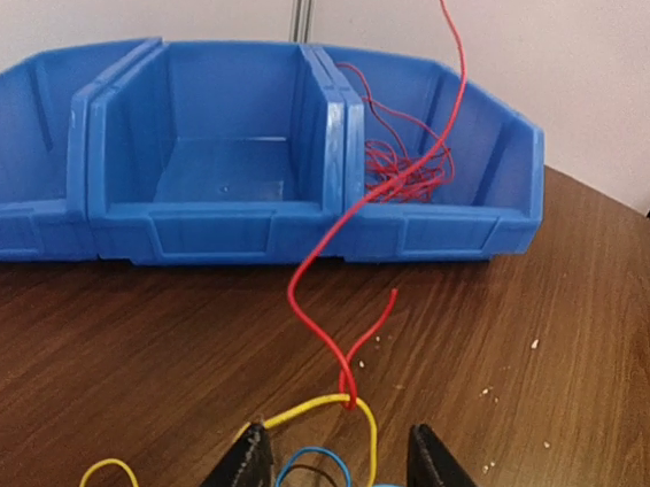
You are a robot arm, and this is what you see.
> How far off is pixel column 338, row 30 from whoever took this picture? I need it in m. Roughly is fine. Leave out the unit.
0.65
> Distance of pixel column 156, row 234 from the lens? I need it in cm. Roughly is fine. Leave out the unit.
21
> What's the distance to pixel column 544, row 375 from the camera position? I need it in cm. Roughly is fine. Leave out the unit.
21
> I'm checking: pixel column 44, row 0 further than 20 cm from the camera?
yes
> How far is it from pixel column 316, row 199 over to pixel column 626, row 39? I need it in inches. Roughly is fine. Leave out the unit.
20
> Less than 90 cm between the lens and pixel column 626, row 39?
yes
